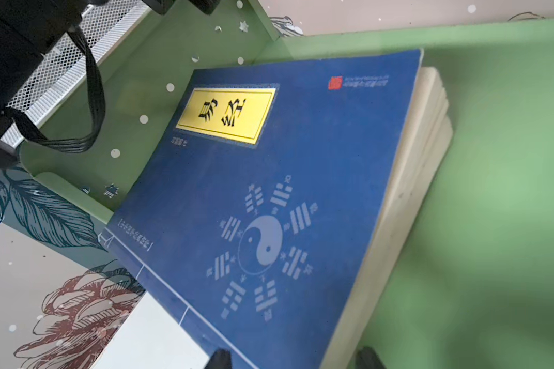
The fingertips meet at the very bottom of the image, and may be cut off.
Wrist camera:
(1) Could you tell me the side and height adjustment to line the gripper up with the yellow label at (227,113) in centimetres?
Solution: left: 3.7cm / up: 1.8cm
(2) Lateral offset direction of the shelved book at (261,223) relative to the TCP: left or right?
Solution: left
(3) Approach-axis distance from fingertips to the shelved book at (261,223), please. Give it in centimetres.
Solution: around 6.5cm
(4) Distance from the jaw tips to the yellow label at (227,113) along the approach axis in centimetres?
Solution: around 14.1cm
